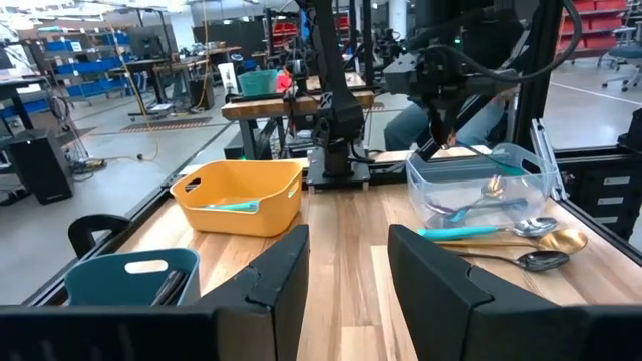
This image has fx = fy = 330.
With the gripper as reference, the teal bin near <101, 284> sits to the left.
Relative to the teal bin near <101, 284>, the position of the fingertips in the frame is higher.
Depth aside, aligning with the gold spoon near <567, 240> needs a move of 301mm to the right and 154mm down.
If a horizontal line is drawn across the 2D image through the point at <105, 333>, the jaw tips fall above it.
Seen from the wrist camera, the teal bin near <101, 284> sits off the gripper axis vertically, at 177mm down.
